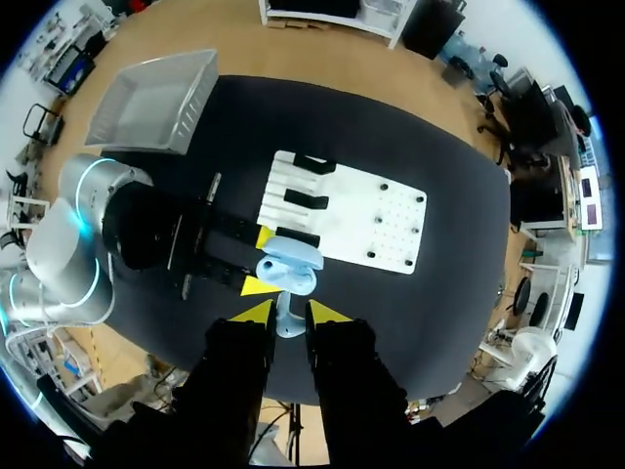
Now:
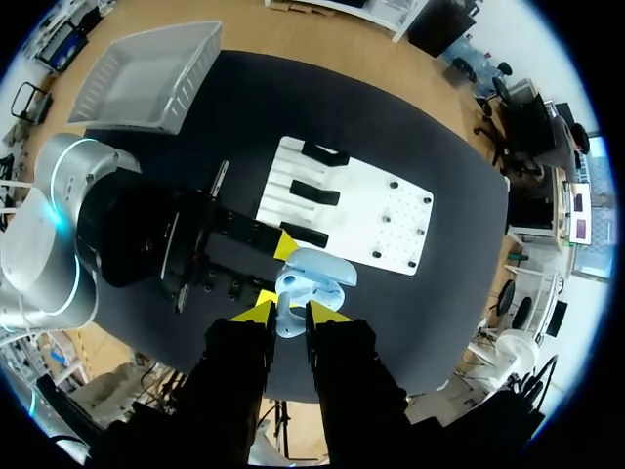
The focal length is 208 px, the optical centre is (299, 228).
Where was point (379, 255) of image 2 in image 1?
[373, 255]
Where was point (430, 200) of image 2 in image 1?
[423, 199]
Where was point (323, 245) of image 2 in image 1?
[316, 245]
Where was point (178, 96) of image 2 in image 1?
[183, 120]
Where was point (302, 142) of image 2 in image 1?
[293, 154]
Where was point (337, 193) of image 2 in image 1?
[326, 198]
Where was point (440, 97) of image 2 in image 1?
[440, 100]
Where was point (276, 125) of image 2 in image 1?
[270, 141]
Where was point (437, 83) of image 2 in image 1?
[437, 86]
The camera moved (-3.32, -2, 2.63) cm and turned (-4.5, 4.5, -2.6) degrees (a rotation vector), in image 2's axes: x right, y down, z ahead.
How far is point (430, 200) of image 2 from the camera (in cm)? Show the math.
Same point in image 1: (423, 199)
Lens distortion: too large to triangulate
Depth by eye ≈ 32.8 cm
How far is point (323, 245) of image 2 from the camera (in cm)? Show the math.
Same point in image 1: (316, 245)
Lens distortion: small
Corrected for the turn = (316, 245) rotated by (4.5, -4.5, 2.6) degrees = (299, 229)
Disparity in x = 299 − 323 = -24 px
Pixels from centre = 299 − 299 = 0 px
Depth = (focal length × move right − pixels from centre × move ahead) ÷ disparity = (208 × (-3.32) − 0 × 2.63) ÷ (-24) = (-690.56 − 0) ÷ (-24) = -690.56 ÷ (-24) = 28.8 cm
